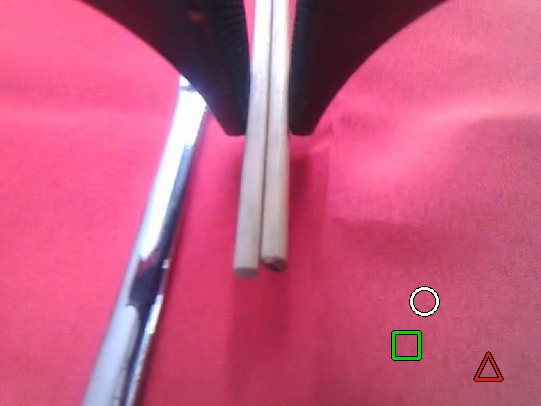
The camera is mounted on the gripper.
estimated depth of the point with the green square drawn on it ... 3.9 inches
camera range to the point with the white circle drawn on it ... 4.1 inches
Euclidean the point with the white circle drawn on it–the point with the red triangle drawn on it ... 0.8 inches
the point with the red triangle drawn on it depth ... 3.8 inches
